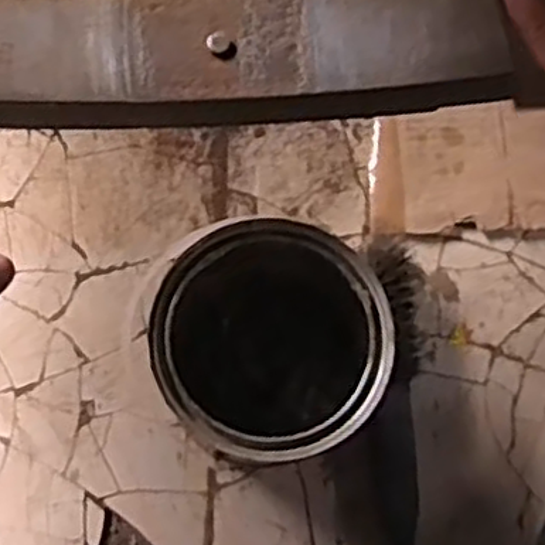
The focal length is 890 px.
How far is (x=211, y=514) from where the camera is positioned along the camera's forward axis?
67.0cm

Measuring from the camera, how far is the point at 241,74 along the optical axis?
1.576ft

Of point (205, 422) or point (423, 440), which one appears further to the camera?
point (423, 440)

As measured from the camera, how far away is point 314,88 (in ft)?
1.585

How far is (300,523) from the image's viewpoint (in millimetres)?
670

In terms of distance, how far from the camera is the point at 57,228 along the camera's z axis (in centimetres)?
71.6

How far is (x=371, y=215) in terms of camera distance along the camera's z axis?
2.388 ft

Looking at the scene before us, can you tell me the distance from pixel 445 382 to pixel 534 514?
116mm

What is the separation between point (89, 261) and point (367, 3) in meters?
0.330

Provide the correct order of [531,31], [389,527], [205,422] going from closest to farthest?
[531,31] → [205,422] → [389,527]

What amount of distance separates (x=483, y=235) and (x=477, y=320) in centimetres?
7.0

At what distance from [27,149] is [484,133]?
1.248 feet

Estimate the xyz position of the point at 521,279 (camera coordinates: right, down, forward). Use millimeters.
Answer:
(200, 6, 733)

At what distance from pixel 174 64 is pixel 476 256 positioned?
1.147 feet

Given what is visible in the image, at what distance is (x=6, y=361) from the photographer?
693 mm

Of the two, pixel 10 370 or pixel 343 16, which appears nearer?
pixel 343 16

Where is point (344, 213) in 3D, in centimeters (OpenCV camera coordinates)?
(5.9, -4.9, 73.1)

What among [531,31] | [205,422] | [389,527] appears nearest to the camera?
[531,31]

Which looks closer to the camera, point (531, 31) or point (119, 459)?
point (531, 31)

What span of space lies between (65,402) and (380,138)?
1.092 ft

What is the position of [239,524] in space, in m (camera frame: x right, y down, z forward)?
(-0.025, 0.190, 0.669)

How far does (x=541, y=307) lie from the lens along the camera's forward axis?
2.393ft

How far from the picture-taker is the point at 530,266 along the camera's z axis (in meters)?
0.735
